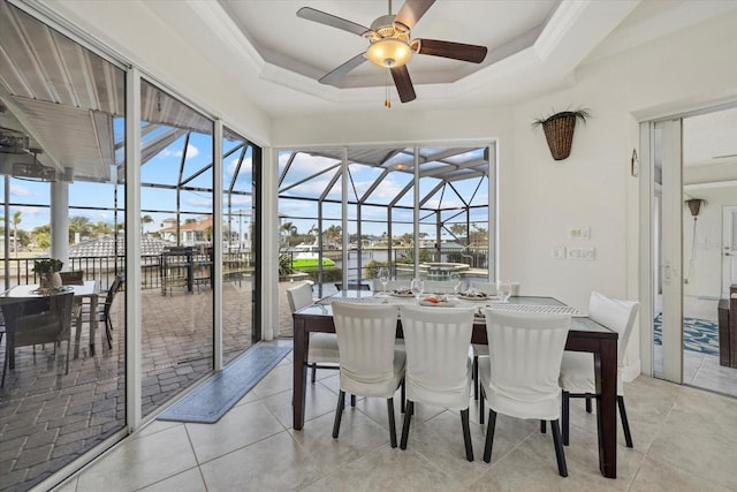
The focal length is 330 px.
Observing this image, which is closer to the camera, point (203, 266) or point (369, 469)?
point (369, 469)

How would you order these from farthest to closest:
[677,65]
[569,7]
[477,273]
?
[477,273] > [677,65] > [569,7]

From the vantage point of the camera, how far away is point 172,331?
9.15 ft

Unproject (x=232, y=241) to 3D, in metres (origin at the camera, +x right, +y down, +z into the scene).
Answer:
(-1.46, -0.05, 3.52)

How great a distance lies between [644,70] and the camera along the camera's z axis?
2838 mm

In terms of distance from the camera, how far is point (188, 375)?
2902 mm

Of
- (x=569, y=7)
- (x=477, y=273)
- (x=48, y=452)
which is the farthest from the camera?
(x=477, y=273)

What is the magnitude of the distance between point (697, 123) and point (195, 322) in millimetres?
4865

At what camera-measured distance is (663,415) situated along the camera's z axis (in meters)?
2.41

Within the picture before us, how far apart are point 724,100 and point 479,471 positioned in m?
3.40

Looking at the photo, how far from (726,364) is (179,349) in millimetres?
5063

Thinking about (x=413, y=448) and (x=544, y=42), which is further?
(x=544, y=42)

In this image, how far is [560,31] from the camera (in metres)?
2.45

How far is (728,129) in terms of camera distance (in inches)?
115

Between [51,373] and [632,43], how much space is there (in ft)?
15.8

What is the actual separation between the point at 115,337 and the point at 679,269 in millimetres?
4511

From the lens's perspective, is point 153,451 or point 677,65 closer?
point 153,451

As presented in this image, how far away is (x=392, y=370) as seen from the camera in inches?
82.8

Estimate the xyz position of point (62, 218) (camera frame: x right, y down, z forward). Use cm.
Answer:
(-168, -15, 181)

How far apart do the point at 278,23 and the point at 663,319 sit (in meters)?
4.27

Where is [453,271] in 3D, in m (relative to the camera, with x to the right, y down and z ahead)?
(1.10, 0.33, 4.26)

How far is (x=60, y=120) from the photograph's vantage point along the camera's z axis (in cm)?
179

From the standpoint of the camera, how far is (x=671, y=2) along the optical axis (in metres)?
2.43
